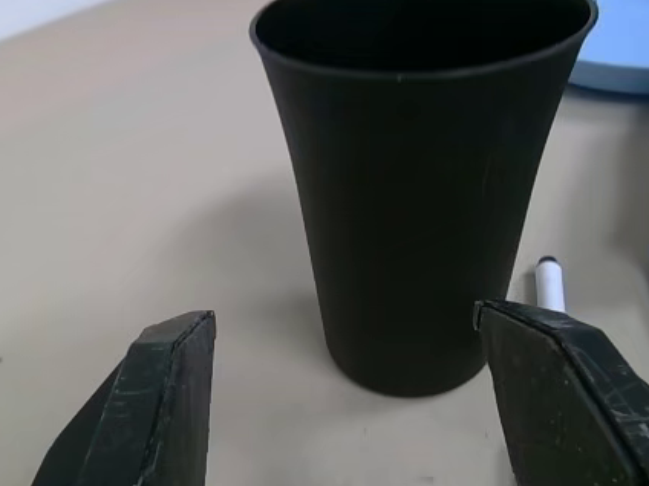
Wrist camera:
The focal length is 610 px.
the point at (283, 469) depth (from camera):
0.16 m
depth margin the point at (343, 257) over the point at (542, 124):
0.02 m
distant one of the point at (101, 407), the point at (256, 25):
The point at (256, 25)
range to the point at (547, 119):
0.14 m
the point at (164, 379) depth value:
0.07 m
3D dist the point at (101, 407) to the point at (256, 25):
0.10 m
real distance the point at (283, 469) to the point at (164, 379):
0.11 m
